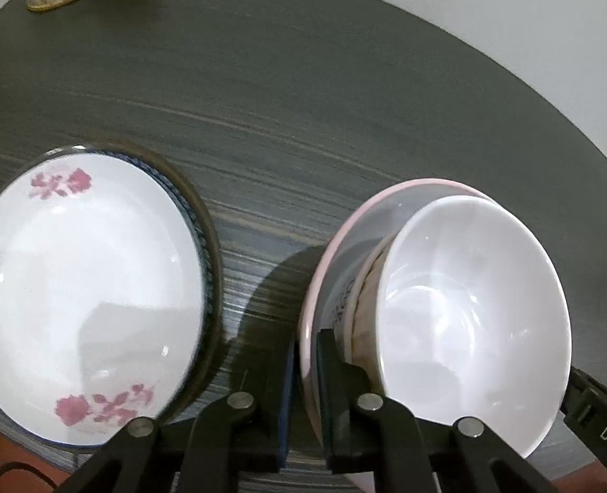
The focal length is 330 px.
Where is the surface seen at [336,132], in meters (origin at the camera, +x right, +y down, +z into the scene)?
(0.028, -0.095, 0.258)

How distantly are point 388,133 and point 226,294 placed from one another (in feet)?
0.642

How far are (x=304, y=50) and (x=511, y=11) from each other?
320 mm

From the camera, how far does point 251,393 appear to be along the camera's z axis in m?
0.082

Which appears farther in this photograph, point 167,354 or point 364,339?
point 167,354

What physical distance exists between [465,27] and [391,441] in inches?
20.12

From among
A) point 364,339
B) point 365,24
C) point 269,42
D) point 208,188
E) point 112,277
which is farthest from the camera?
point 365,24

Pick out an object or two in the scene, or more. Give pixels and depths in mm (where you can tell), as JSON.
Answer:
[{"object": "dark striped table", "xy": [313, 97], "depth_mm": 262}, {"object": "pink-rimmed plate", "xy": [339, 234]}, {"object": "white rose-patterned plate", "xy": [85, 298], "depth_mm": 167}, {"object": "white bowl", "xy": [471, 308], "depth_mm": 161}]

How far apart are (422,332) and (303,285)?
0.283ft

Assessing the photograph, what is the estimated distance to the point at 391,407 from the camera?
73 mm

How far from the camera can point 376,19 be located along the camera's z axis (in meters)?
0.328

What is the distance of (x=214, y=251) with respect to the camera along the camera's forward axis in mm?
180

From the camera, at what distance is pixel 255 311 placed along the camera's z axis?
204 millimetres

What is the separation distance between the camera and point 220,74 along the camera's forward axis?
24.6cm

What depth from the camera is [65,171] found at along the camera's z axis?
16.6 centimetres

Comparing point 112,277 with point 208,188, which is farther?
point 208,188

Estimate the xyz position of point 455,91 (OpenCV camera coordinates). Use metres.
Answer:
(0.180, -0.185, 0.325)

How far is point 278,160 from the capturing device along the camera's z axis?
0.777ft
